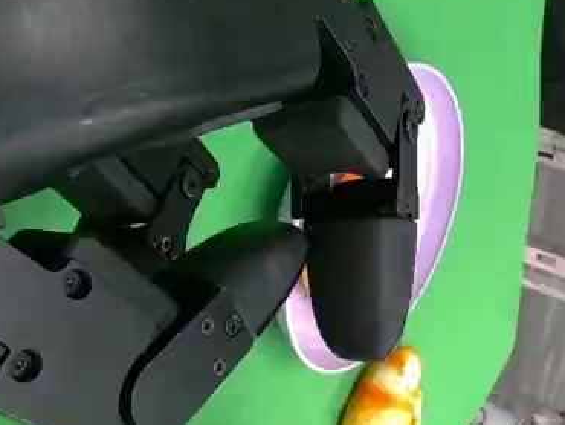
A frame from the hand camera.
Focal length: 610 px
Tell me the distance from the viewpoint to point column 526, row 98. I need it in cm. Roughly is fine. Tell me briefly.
In this image, the depth of point column 526, row 98 is roughly 60 cm.
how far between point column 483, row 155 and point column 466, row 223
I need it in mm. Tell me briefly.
Taking depth into account, point column 483, row 155 and point column 466, row 223 are 67 mm apart.
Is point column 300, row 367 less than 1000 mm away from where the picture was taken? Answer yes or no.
Yes.
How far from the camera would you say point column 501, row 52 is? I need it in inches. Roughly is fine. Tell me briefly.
From the lens, point column 501, row 52 is about 20 in away.
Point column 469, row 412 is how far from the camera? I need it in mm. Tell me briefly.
Point column 469, row 412 is at a depth of 785 mm.
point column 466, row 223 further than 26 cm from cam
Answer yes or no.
Yes.
